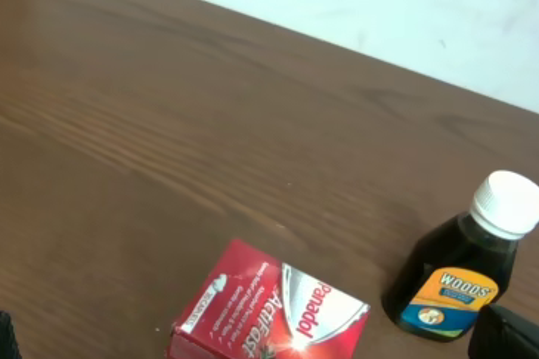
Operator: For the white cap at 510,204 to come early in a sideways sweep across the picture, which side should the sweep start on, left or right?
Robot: Right.
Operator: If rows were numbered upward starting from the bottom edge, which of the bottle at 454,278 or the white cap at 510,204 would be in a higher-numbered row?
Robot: The white cap.
